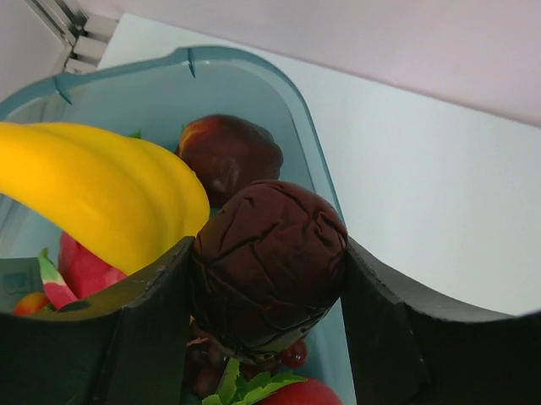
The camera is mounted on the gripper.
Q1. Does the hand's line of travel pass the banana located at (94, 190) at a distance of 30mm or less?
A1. no

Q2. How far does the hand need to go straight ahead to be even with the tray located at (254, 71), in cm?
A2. 15.3cm

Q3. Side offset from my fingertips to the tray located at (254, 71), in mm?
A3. 11mm left

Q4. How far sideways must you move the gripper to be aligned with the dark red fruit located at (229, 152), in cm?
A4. 3.0cm left

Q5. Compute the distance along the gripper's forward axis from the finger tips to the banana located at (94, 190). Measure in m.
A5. 0.015m

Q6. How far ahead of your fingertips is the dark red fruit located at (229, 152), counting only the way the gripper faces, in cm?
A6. 10.1cm

